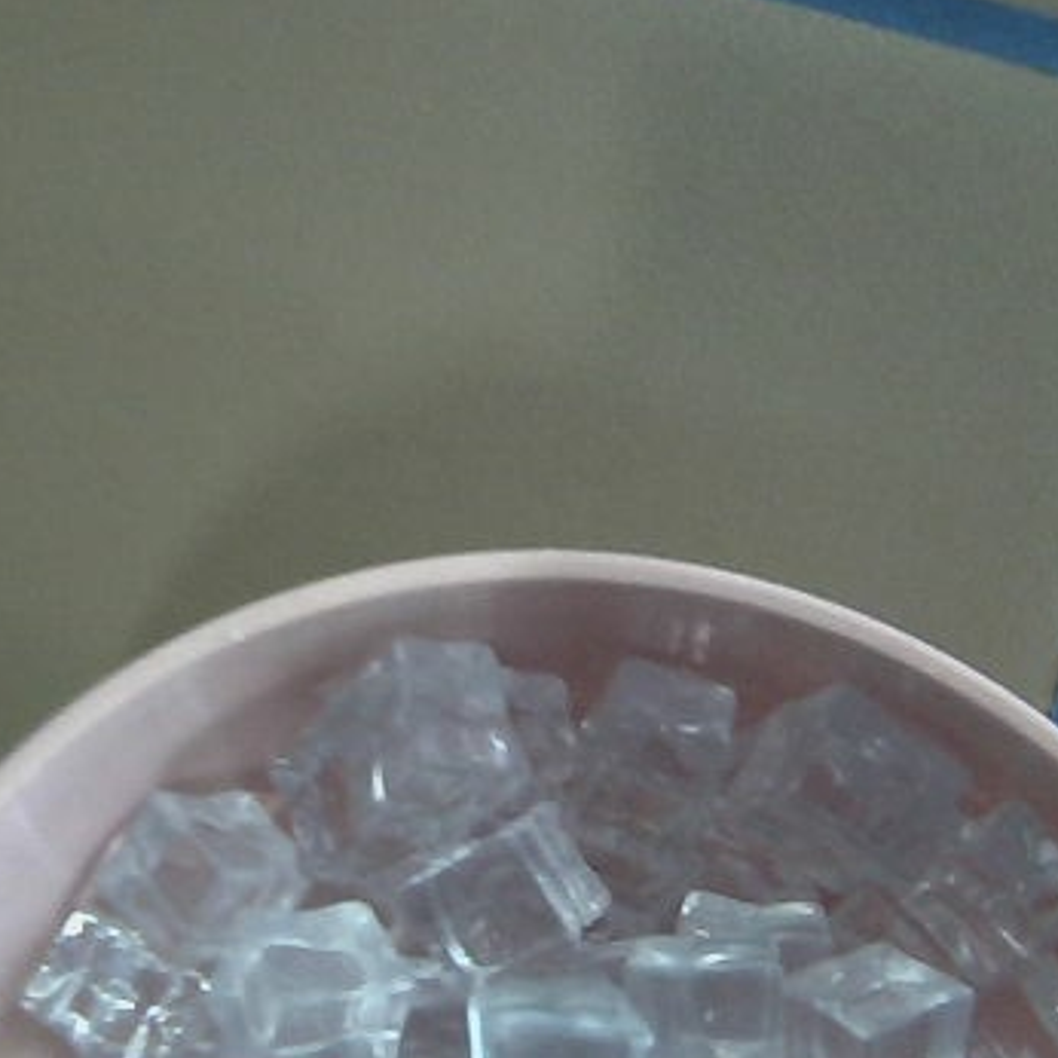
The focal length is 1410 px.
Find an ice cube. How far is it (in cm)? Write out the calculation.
Position in the image: (200, 863)
Opposite edges: (109, 911), (273, 822)
Size in pixels = √((273 − 109)² + (911 − 822)²) = 187 px
Actual size ≈ 2.9 cm
Distance from the camera = focal length × actual size / size in pixels = 1410 × 2.9 / 187 = 21.9 cm
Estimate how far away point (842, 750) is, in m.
0.21
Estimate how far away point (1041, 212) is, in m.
0.27
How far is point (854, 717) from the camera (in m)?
0.20
